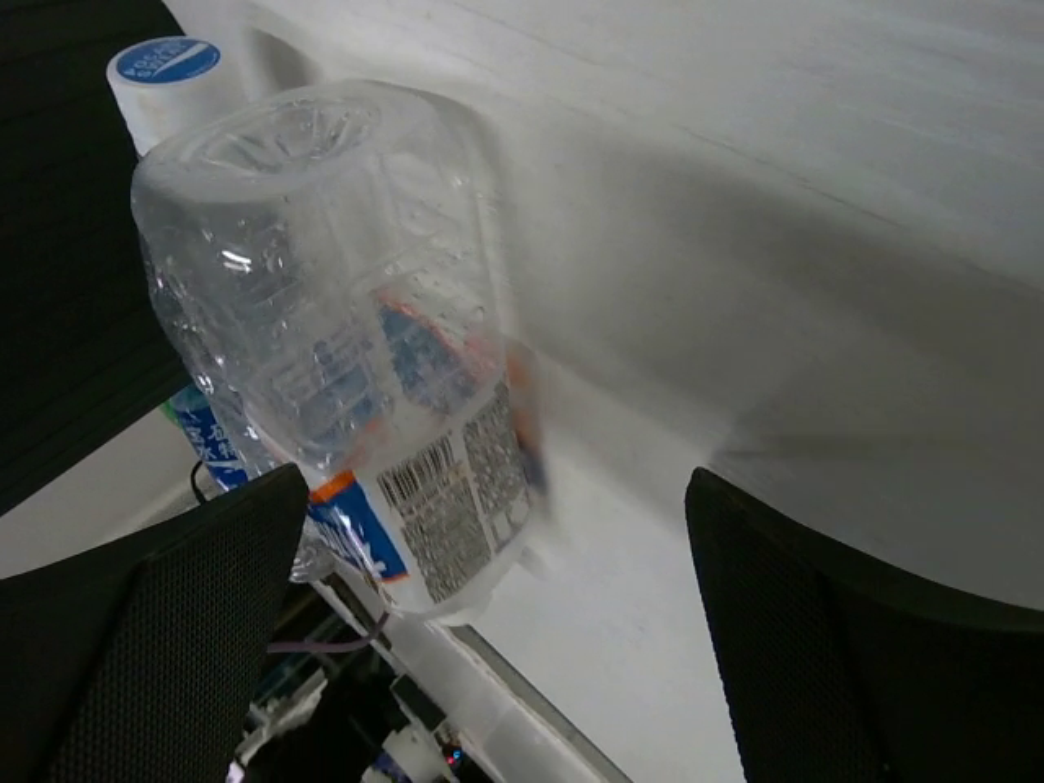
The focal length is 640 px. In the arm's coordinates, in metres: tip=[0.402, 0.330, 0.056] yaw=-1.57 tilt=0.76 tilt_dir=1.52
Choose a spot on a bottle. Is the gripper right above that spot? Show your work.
Bottle: at (310, 224)
Where the gripper would land: (600, 385)
Offset right in the picture ~ -0.048 m
Offset up in the picture ~ 0.047 m
Picture right, in the arm's axes = (cos(yaw), sin(yaw)) = (cos(-1.57), sin(-1.57)) = (0.001, -1.000)
Picture up, in the arm's axes = (-sin(yaw), cos(yaw)) = (1.000, 0.001)
Move = offset right * picture right + offset up * picture up = -0.048 * (0.001, -1.000) + 0.047 * (1.000, 0.001) = (0.047, 0.048) m
Target = tip + move = (0.402, 0.330) + (0.047, 0.048) = (0.449, 0.378) m
Distance to move = sqrt(0.047**2 + 0.048**2) = 0.067 m
Lined up (within 0.02 m)? 0.067 >= 0.02, so no
